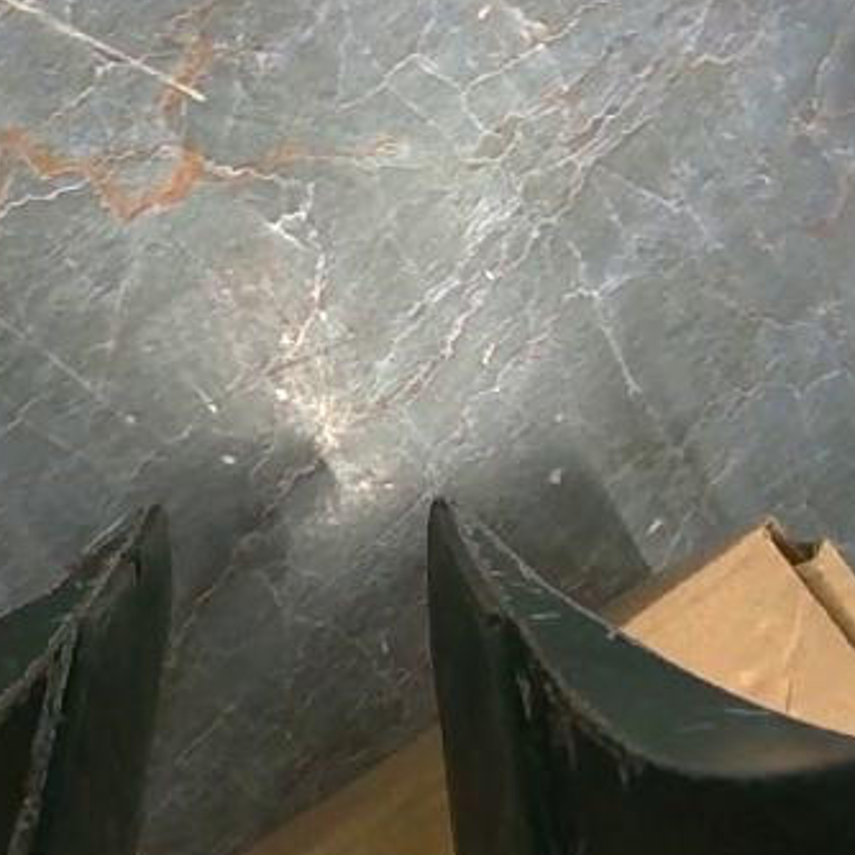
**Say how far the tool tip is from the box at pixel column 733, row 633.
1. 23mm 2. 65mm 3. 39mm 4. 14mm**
2.

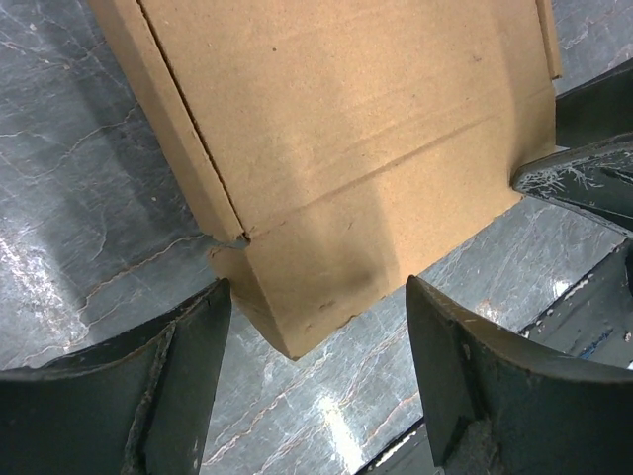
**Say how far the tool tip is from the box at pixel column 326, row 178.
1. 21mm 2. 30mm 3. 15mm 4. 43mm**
4.

